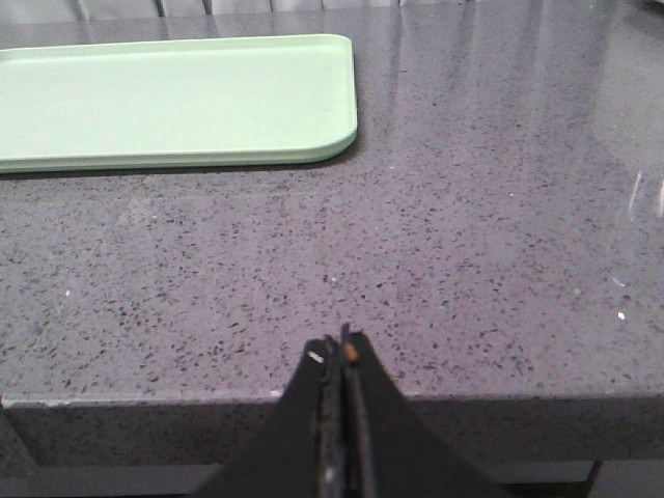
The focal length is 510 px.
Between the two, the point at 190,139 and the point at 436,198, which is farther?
the point at 190,139

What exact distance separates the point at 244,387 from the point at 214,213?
0.119 m

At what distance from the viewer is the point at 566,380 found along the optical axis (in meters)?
0.170

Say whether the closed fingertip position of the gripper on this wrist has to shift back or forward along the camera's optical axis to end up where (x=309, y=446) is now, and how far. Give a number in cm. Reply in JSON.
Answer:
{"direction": "back", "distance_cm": 4.4}

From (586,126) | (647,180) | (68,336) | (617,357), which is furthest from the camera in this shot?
(586,126)

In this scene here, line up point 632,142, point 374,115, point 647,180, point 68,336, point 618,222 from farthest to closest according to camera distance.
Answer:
point 374,115
point 632,142
point 647,180
point 618,222
point 68,336

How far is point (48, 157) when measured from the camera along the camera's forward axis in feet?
0.989

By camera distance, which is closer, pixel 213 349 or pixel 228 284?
pixel 213 349

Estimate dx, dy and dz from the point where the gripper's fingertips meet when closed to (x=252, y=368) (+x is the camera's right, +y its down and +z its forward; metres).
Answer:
(-0.030, 0.015, 0.065)

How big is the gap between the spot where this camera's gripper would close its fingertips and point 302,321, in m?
0.083

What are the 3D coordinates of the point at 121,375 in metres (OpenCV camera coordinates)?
(-0.073, 0.049, 0.182)

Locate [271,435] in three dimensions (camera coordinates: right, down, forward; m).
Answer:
(-0.008, 0.029, 0.076)

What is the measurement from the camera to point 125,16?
704mm

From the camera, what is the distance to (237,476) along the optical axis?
0.065 m

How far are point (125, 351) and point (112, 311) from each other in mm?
25

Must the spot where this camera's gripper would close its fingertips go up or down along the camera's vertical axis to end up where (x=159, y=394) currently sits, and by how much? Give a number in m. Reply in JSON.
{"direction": "down", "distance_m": 0.021}

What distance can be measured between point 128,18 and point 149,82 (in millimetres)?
334

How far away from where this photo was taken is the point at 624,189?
0.267 metres

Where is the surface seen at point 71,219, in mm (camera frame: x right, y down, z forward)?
(-136, -9, 271)

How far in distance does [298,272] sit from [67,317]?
9.5cm

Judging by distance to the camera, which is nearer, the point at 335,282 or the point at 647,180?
the point at 335,282

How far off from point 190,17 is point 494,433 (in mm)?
682

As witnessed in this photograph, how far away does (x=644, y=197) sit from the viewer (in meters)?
0.259

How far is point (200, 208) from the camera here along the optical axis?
10.81 inches

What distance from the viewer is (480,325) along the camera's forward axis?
0.192 metres

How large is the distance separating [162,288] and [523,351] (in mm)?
146

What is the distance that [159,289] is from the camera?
220 mm
